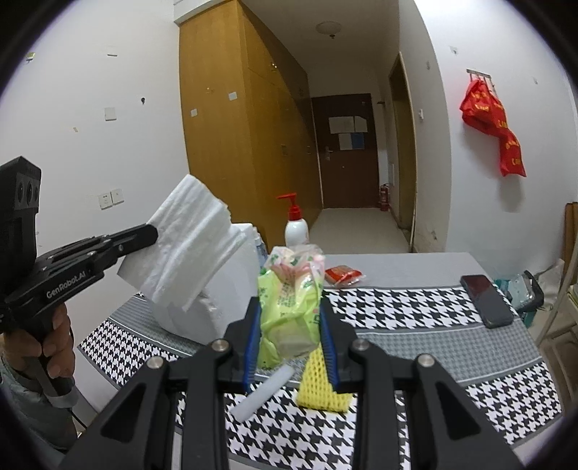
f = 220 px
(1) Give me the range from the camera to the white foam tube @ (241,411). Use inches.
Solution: roughly 8.5 inches
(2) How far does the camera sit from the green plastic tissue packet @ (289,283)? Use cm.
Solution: roughly 12.5 centimeters
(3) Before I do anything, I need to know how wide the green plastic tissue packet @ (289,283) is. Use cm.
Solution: roughly 3.1 centimeters
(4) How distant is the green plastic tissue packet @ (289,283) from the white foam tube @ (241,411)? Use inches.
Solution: roughly 8.6 inches
